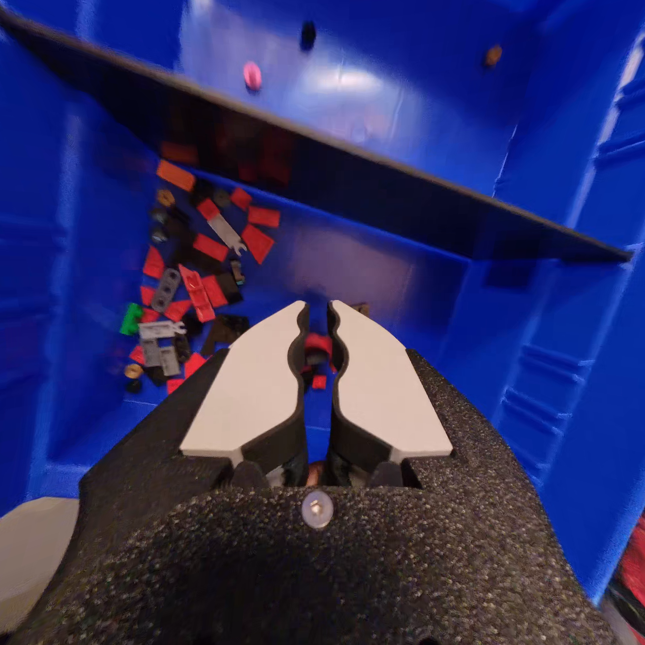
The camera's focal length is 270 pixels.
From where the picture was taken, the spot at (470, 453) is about 6 cm away.
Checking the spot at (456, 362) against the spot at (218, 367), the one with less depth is the spot at (218, 367).
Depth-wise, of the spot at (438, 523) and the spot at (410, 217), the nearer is the spot at (438, 523).
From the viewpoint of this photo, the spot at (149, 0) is 10 cm away.
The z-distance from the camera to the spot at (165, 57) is 12 cm.
